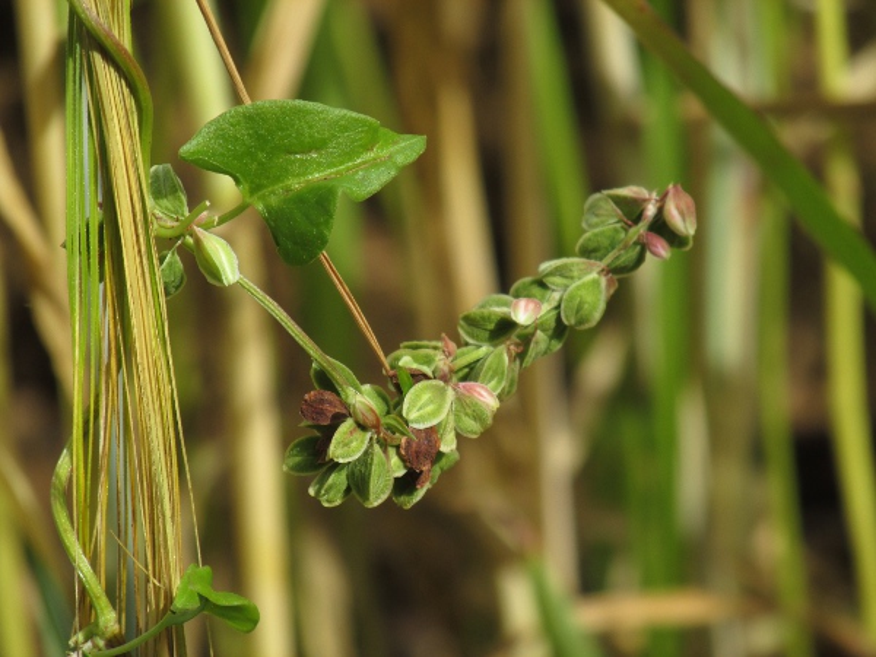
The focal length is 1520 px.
Query: How wide does the green leaf near (300, 165) measure? Measure in cm.
Result: 1.2
Query: What depth would a depth sensor at the camera report for the dull green seed pod near (371, 476)? Measure in cm.
Result: 10.8
Query: Please compute the straight-line distance between the dull green seed pod near (371, 476) and the purple-tinged flower bud near (215, 259). Measure in cm.
Result: 1.9
Query: Looking at this photo, what's the depth of the seed cluster near (482, 362)? Measure in cm.
Result: 11.6
Query: How far is it from the green leaf near (300, 165) over to the seed cluster near (482, 362)? Measure in cm.
Result: 2.0
Query: how big is the seed cluster near (482, 362) lengthwise
Measure in cm.
Result: 3.6
